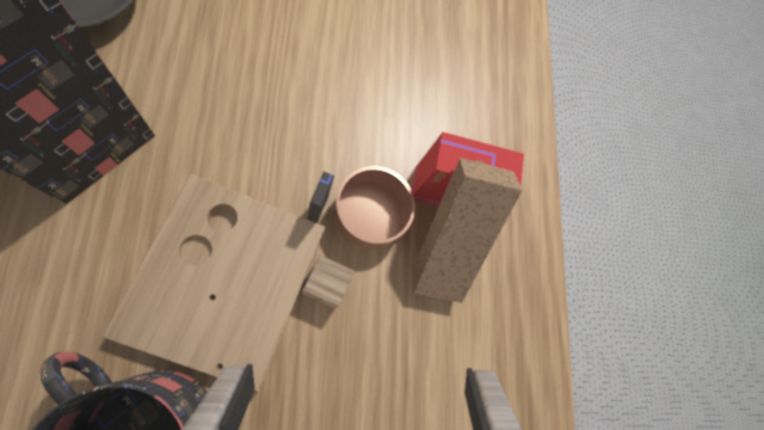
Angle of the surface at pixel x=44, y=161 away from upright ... 0°
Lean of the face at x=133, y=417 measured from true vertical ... 90°
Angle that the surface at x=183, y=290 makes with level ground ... 0°
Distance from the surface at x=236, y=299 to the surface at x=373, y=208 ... 0.14 m
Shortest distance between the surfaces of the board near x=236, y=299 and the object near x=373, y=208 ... 0.01 m
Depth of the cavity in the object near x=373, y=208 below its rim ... 0.03 m
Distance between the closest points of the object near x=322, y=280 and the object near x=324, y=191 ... 0.03 m
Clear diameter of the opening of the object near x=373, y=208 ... 0.06 m
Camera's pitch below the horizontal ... 71°
